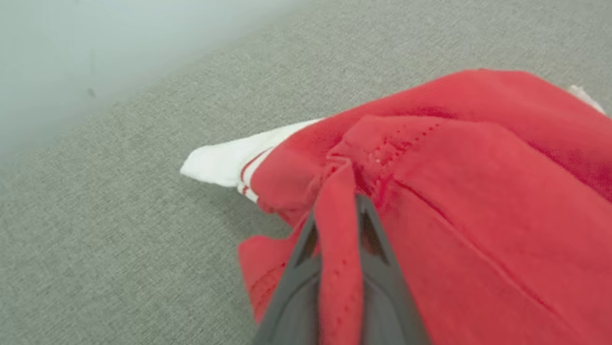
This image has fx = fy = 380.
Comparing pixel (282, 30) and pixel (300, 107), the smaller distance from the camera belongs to pixel (300, 107).
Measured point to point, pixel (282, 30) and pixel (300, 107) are 9.4 centimetres apart.
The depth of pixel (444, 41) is 30.4 centimetres.
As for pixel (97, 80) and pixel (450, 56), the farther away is pixel (97, 80).
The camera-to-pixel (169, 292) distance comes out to 16.7 centimetres.
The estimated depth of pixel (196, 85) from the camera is 26.3 centimetres.
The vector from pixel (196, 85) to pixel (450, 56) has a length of 19.1 centimetres.
